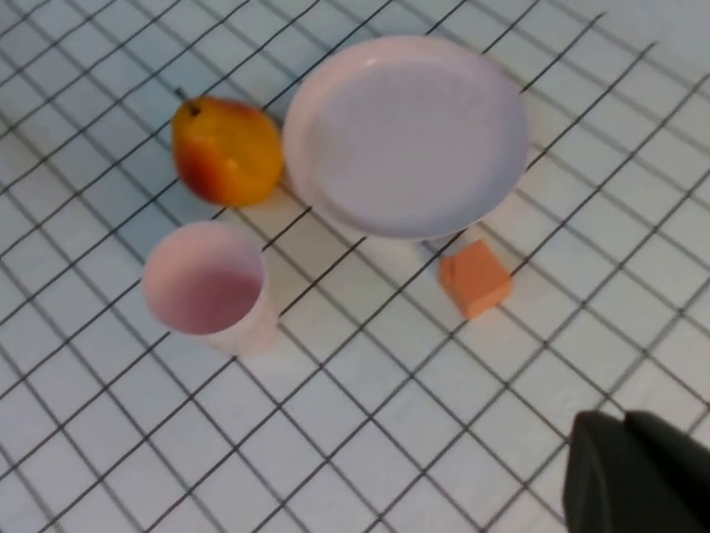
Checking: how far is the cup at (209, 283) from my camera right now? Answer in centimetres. 44 cm.
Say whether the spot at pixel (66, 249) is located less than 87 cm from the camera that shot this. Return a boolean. True
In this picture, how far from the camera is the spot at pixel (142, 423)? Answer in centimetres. 45 cm.
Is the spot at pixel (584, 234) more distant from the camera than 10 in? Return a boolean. True
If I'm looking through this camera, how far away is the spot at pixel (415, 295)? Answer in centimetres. 46 cm.
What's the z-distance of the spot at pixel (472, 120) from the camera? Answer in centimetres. 50 cm.
